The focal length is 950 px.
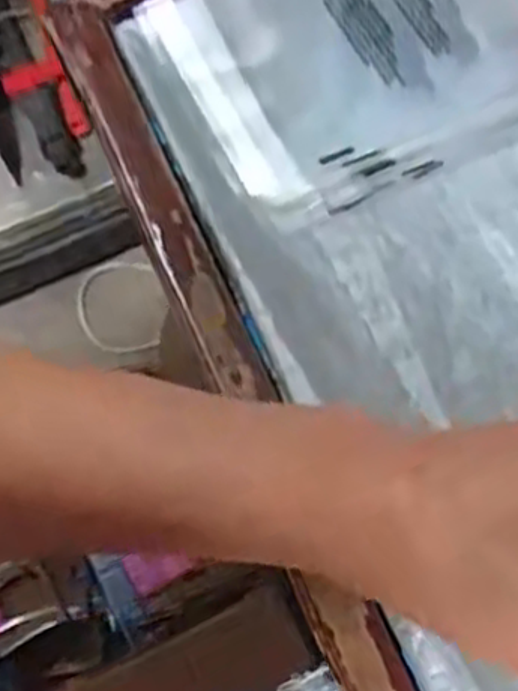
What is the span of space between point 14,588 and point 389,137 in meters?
0.632

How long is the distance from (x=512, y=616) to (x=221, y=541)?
0.280 ft

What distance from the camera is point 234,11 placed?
461mm

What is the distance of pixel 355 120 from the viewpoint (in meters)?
0.417

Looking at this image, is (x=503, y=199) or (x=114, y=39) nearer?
(x=503, y=199)

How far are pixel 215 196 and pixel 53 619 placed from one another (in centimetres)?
58.4

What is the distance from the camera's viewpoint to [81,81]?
44.1 cm

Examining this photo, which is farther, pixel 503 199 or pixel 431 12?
pixel 431 12

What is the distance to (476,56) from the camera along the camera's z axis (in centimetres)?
43.2

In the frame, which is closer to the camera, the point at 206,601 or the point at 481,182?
the point at 481,182

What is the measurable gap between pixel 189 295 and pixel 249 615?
0.570 m

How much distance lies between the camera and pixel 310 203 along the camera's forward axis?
1.323 ft

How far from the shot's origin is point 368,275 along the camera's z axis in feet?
1.255

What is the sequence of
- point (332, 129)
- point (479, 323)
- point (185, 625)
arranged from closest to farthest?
point (479, 323), point (332, 129), point (185, 625)

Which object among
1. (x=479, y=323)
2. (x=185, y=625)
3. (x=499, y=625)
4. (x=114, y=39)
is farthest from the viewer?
(x=185, y=625)

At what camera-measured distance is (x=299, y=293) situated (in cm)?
37.3

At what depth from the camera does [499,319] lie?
36.7 centimetres

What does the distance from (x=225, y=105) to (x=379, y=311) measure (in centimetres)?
12.4

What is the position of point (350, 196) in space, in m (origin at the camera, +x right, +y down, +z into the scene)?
(0.039, -0.062, 0.404)

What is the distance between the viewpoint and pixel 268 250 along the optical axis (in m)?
0.388

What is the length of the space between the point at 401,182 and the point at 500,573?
218 mm

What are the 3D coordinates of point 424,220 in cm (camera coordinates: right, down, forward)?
(6.8, -5.1, 39.4)

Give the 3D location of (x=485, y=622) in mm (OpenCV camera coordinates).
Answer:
(58, 71, 235)
